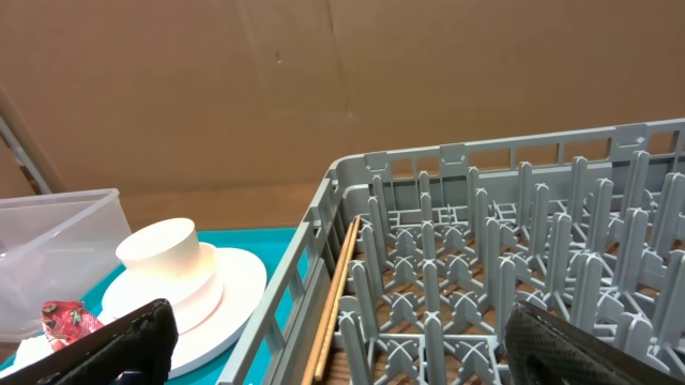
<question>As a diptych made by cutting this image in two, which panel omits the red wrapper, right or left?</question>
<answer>Right</answer>
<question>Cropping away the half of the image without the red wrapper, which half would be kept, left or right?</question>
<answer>Left</answer>
